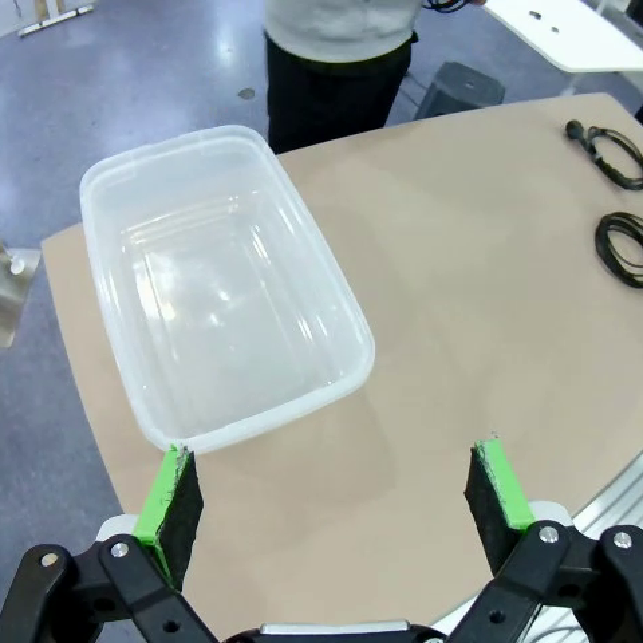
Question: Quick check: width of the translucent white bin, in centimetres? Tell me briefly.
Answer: Looks like 21.3 cm.

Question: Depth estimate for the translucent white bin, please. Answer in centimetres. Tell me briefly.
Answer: The camera is 51.7 cm from the translucent white bin.

